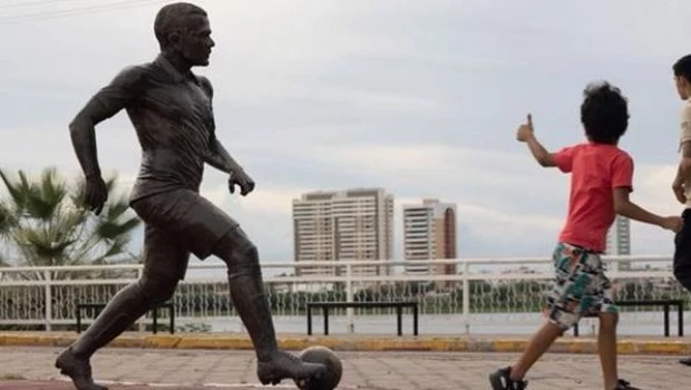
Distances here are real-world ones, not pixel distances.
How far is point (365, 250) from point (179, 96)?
70.4 ft

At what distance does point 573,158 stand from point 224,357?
23.4ft

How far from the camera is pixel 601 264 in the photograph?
6.90m

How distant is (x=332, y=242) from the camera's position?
2878 cm

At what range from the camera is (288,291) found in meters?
18.7

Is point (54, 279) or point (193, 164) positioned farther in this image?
point (54, 279)

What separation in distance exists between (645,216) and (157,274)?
8.09 ft

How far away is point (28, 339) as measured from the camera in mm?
16875

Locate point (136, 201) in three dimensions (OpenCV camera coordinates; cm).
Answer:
(-100, 3, 639)

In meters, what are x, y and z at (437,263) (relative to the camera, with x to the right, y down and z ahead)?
(1.21, 0.90, 17.55)

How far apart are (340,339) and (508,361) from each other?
132 inches

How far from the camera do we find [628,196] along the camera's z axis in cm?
673

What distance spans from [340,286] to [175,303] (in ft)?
8.65

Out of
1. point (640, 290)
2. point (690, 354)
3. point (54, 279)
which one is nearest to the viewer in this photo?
point (690, 354)

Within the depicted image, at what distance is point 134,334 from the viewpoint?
17.4 metres

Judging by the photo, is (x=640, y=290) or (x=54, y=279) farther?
(x=54, y=279)

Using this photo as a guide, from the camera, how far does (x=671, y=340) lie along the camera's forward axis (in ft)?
49.3

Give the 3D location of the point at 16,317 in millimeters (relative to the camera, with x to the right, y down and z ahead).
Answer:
(-4986, 1848, 20125)

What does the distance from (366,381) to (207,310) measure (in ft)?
32.4

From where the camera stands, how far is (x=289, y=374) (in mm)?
6102

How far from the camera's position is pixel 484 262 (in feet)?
56.3

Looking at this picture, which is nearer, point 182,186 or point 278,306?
point 182,186

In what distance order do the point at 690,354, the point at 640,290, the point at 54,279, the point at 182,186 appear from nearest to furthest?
the point at 182,186 → the point at 690,354 → the point at 640,290 → the point at 54,279
